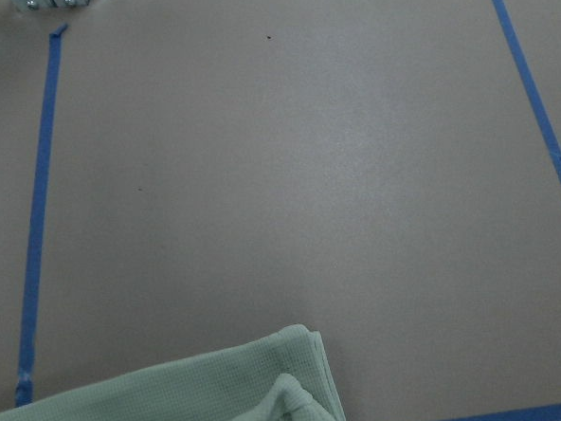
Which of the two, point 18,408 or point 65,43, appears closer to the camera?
point 18,408

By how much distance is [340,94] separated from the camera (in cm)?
36.5

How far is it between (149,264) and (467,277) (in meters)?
0.22

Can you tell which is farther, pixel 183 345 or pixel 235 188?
pixel 235 188

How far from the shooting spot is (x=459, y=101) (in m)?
0.36

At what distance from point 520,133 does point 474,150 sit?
0.04 metres

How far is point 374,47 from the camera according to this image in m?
0.38

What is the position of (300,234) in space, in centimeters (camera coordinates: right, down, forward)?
(1.5, 1.8, 31.7)

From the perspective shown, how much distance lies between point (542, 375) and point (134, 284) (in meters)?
0.28

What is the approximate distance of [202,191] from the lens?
0.33 metres

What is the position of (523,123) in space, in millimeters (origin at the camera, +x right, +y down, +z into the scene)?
(198, -71, 355)

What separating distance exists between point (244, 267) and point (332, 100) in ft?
0.52

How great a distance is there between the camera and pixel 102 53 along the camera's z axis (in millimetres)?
380

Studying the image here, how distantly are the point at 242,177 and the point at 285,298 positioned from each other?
0.10 m

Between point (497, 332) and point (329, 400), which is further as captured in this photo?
point (497, 332)

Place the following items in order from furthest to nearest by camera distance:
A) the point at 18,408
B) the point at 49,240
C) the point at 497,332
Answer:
the point at 49,240 > the point at 497,332 > the point at 18,408

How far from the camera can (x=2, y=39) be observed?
38.4 centimetres

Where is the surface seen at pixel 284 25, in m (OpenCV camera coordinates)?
(0.004, -0.166, 0.394)

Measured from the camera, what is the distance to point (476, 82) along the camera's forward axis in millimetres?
371

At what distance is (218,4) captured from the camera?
403 mm

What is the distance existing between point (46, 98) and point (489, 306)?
375mm

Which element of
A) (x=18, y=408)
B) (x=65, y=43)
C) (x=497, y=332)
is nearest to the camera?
(x=18, y=408)

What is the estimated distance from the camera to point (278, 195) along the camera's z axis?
329mm
